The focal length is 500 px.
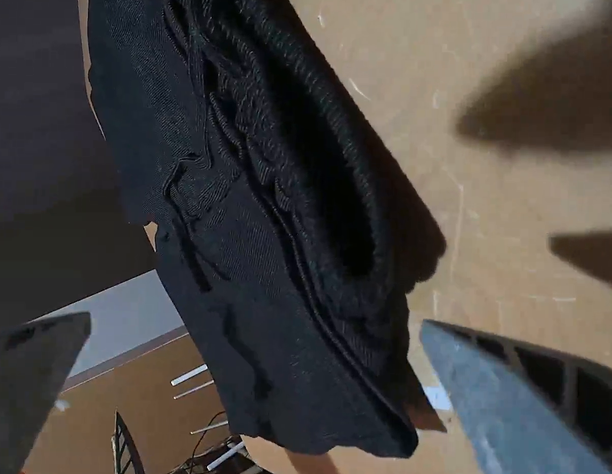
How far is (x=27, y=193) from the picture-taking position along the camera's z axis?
75.87 inches

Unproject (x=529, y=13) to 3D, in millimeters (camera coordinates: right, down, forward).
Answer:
(55, -53, 114)

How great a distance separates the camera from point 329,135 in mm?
189

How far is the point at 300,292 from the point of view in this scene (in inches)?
9.27

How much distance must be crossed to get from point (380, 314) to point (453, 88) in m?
0.10

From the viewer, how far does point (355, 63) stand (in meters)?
0.17

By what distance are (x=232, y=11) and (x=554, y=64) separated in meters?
0.14

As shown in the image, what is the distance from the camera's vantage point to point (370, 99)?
0.18 meters

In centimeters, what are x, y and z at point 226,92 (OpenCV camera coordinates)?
(-3.8, -7.0, 23.4)

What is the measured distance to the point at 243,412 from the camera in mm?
485

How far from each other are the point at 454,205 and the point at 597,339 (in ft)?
0.19

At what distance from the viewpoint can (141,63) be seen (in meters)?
0.33

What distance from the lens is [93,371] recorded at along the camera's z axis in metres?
1.51

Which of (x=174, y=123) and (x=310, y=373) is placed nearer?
(x=310, y=373)

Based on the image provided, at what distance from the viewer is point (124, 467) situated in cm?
37.9

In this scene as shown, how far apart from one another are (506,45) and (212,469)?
4.716 feet

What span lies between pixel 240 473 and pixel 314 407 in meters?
1.41

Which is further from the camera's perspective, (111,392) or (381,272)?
(111,392)

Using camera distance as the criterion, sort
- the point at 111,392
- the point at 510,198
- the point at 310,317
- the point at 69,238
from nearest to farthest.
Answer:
the point at 510,198 < the point at 310,317 < the point at 111,392 < the point at 69,238

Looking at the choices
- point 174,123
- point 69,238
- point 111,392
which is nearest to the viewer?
point 174,123

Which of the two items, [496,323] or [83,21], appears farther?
[83,21]

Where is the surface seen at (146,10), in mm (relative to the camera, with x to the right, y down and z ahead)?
(-97, -140, 284)

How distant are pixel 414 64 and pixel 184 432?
2.15m
